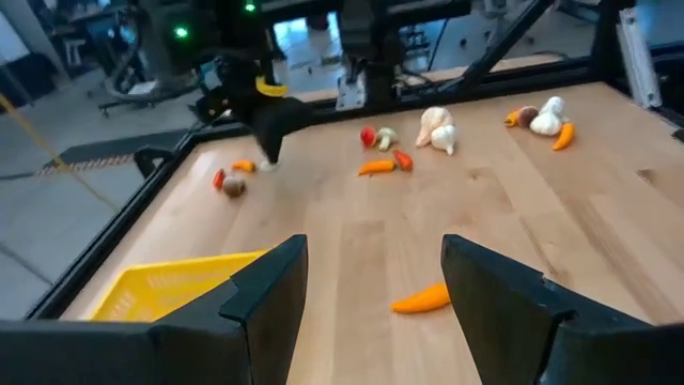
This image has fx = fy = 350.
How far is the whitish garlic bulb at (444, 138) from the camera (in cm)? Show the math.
True size ~ 3.4 cm
Endpoints: (430, 135), (455, 141)
Size in the image = sqrt((455 - 430)**2 + (141 - 135)**2) = 26 px
Distance = focal length * true size / size in the image = 350 * 3.4 / 26 = 45.8 cm
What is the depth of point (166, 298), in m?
0.327
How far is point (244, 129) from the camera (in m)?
0.643
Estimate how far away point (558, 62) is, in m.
0.604
